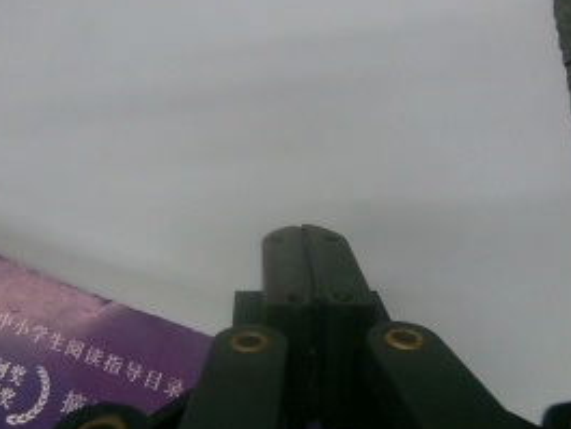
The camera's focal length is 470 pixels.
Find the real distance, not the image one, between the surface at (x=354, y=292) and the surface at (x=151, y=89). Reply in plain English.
Looks like 11.2 cm.
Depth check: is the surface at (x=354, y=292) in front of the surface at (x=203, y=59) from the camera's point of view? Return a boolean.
true
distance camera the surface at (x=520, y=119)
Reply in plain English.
Roughly 14.1 cm.
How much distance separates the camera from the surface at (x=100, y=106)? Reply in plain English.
The surface at (x=100, y=106) sits about 15.8 cm away.
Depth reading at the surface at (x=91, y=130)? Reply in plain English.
Somewhere near 15.5 cm.
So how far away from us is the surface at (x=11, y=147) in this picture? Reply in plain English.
Roughly 15.6 cm.
